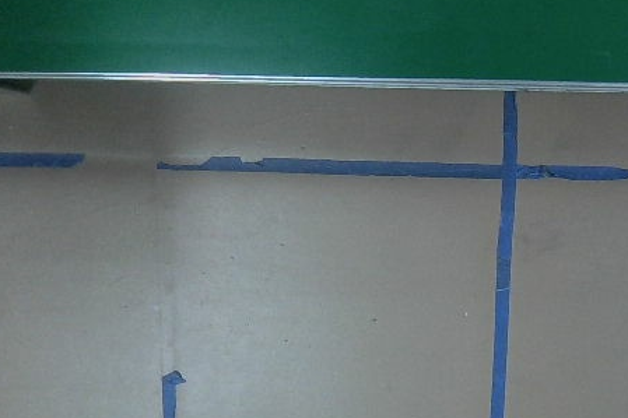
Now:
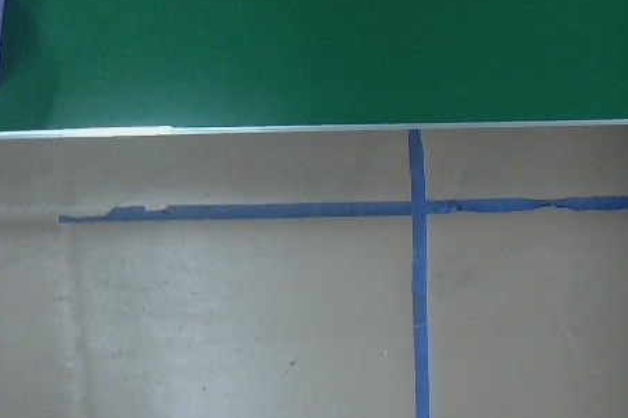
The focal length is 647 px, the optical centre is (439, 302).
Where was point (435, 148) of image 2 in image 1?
[530, 113]
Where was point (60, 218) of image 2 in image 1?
[159, 165]
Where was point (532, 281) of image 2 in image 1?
[617, 251]
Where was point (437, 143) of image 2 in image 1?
[532, 108]
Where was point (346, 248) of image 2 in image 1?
[434, 208]
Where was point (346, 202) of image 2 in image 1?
[438, 162]
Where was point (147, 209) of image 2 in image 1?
[243, 160]
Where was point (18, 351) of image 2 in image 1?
[109, 293]
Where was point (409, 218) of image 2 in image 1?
[499, 182]
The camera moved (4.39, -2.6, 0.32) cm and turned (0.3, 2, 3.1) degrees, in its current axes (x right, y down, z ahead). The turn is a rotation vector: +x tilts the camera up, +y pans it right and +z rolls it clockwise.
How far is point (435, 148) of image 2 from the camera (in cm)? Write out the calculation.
In image 1: (530, 113)
Lens distortion: small
With the camera's turn undone = (530, 113) rotated by (-0.3, -2, -3.1) degrees = (497, 113)
Parallax in x = 497 − 435 = 62 px
Pixels from centre = 497 − 439 = 58 px
Depth = (focal length × move right − pixels from centre × move ahead) / parallax = (647 × 4.39 − 58 × 0.32) / 62 = (2840.33 − 18.56) / 62 = 2821.77 / 62 = 45.5 cm
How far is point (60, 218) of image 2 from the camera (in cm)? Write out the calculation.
In image 1: (159, 165)
Lens distortion: small
With the camera's turn undone = (159, 165) rotated by (-0.3, -2, -3.1) degrees = (125, 183)
Parallax in x = 125 − 60 = 65 px
Pixels from centre = 125 − 439 = -314 px
Depth = (focal length × move right − pixels from centre × move ahead) / parallax = (647 × 4.39 − (-314) × 0.32) / 65 = (2840.33 − (-100.48)) / 65 = 2940.81 / 65 = 45.2 cm
